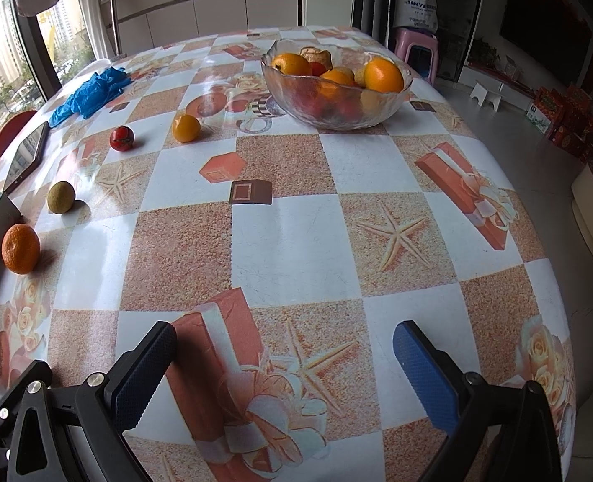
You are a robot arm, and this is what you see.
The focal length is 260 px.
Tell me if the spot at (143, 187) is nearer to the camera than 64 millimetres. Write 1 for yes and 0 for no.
0
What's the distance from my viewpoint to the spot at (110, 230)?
138 millimetres
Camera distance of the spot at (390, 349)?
109 millimetres
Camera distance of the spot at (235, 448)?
82 millimetres
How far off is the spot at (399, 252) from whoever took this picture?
136 millimetres
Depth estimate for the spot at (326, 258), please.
133 millimetres
